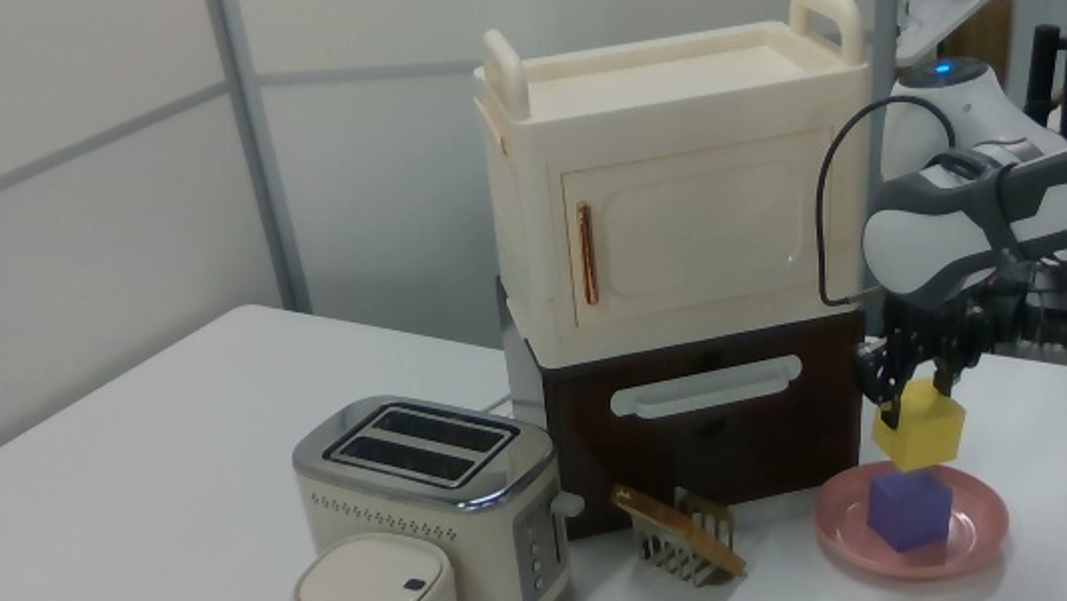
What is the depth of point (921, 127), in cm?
96.9
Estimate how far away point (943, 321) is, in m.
1.093
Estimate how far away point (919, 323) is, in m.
1.095
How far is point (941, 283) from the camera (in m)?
0.905
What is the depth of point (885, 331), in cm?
113.3
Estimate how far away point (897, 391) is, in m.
1.163
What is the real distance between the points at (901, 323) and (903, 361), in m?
0.051
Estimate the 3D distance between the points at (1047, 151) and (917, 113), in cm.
10.4
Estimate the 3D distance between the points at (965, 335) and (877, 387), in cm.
10.6
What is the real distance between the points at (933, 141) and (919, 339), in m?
0.215
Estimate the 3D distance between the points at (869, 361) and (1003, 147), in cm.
24.9
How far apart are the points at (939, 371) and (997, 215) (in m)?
0.375
